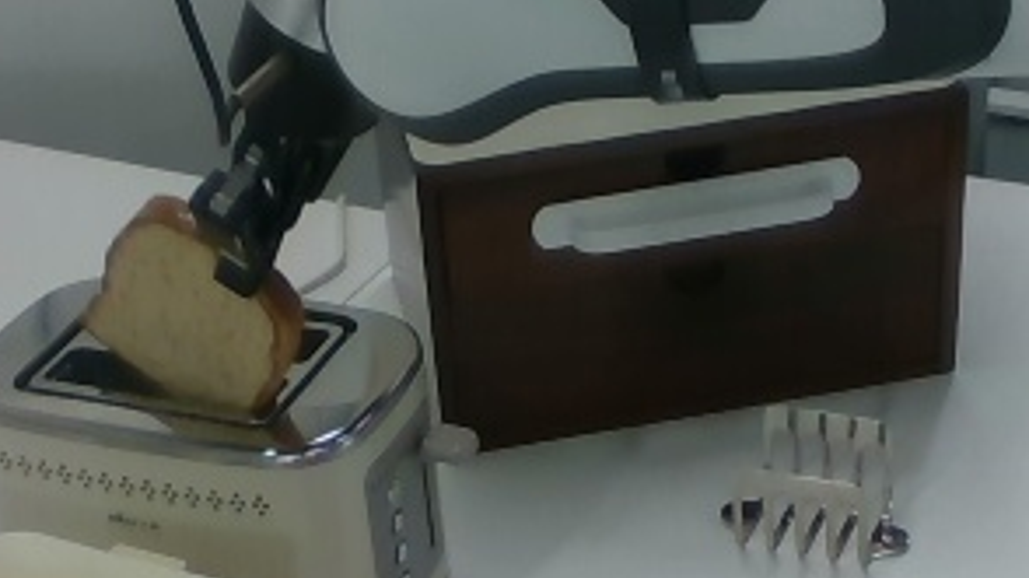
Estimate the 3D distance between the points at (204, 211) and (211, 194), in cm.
1.1
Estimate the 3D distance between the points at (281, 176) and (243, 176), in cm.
2.6
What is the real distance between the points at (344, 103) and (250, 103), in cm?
4.4
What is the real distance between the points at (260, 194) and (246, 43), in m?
0.091
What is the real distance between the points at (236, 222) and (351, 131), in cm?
6.6
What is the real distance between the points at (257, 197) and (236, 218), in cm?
5.0
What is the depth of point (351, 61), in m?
0.778
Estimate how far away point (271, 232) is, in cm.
102.3
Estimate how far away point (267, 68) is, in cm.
93.7
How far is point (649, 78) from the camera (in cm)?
73.5
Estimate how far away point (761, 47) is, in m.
0.710
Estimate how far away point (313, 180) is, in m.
1.021
